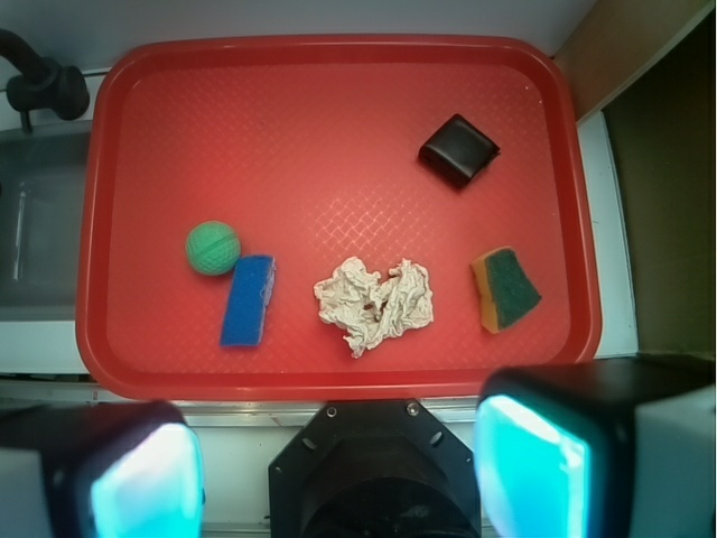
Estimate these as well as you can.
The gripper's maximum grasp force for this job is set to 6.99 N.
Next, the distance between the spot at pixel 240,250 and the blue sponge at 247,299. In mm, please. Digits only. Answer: 37
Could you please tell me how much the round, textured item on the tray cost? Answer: Sorry, the photo can't show that.
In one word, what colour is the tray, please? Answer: Red
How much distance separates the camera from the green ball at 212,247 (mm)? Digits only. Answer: 258
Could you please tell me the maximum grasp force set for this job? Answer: The maximum grasp force is set to 6.99 N.
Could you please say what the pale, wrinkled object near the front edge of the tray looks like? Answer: A crumpled piece of paper
